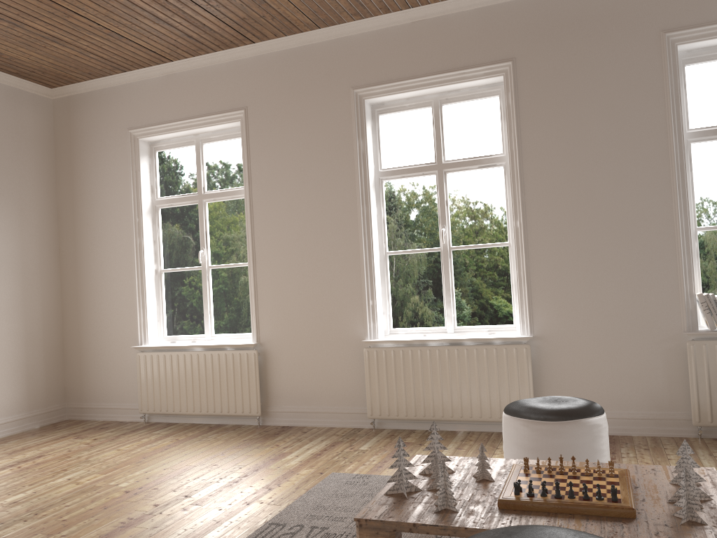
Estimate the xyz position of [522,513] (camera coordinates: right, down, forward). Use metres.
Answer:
(0.54, 0.80, 2.04)

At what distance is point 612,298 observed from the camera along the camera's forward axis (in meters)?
4.13

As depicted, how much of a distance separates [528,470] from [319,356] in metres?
2.68

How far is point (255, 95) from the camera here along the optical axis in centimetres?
511

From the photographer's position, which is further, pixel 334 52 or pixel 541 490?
pixel 334 52

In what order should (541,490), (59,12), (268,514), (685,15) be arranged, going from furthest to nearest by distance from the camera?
(59,12)
(685,15)
(268,514)
(541,490)

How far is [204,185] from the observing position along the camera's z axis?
551 centimetres

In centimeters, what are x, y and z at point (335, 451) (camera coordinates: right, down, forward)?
(-15, 120, 410)

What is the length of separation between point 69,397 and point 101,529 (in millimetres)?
3217

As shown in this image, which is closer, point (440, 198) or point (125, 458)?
point (125, 458)

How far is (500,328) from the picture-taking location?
457 centimetres

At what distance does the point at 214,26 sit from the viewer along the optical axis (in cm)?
468

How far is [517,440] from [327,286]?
2201 mm

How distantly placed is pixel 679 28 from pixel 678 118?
57 cm

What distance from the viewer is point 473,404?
4.37 metres

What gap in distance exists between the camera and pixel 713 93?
4.10 metres

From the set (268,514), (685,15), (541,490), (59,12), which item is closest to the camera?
(541,490)

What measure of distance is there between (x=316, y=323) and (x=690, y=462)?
10.5 feet

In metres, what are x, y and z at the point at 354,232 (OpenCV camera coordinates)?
(-0.03, -0.28, 4.79)

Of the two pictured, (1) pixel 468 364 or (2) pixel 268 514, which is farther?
(1) pixel 468 364

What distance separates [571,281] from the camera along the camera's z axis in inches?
166

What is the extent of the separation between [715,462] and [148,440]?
12.5 feet

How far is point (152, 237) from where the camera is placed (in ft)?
18.6
